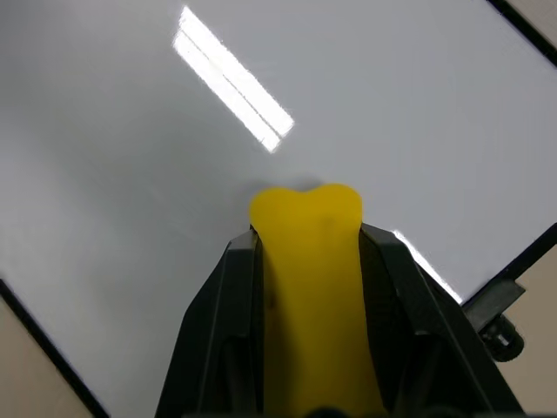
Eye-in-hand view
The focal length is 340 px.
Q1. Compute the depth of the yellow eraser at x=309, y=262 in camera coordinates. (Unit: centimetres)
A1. 9.0 centimetres

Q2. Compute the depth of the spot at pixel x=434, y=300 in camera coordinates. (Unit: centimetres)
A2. 6.5 centimetres

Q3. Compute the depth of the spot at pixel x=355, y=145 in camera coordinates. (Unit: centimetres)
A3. 11.5 centimetres

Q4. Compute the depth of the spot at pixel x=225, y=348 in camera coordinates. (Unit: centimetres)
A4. 6.1 centimetres

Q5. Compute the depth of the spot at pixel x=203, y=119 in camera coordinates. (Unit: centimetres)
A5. 11.7 centimetres

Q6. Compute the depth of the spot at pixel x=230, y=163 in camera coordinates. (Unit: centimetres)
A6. 11.6 centimetres

